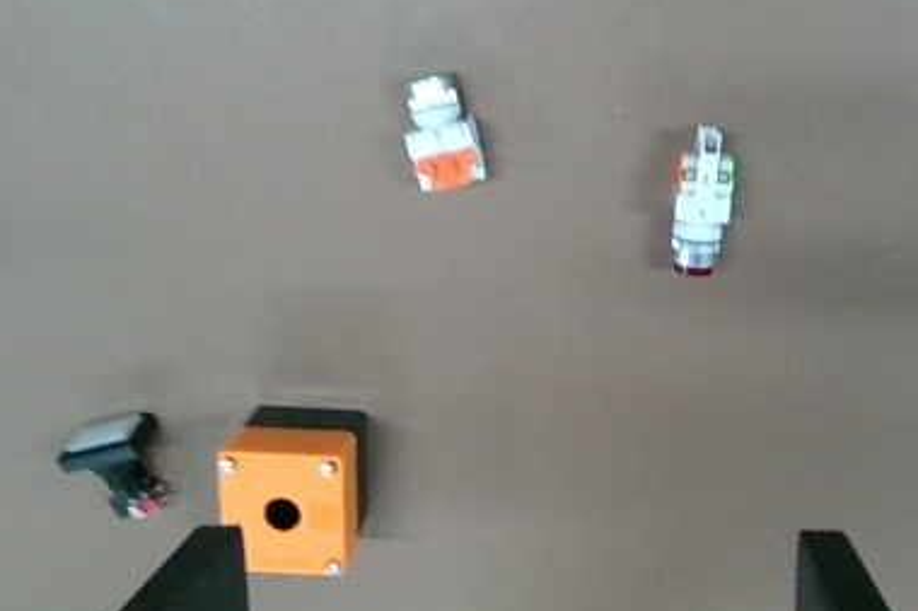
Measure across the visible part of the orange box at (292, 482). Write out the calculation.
Actual size ~ 9.7 cm
Edge pixels: (292, 409), (292, 573)
Apparent size = 573 - 409 = 164 px
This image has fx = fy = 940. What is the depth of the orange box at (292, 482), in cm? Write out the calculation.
Depth = focal length * actual size / apparent size = 940 * 9.7 / 164 = 55.6 cm
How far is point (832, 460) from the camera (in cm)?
59.6
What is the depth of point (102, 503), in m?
0.60
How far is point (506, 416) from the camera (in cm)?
59.0
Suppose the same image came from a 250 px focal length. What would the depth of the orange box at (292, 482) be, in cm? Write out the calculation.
Depth = focal length * actual size / apparent size = 250 * 9.7 / 164 = 14.8 cm
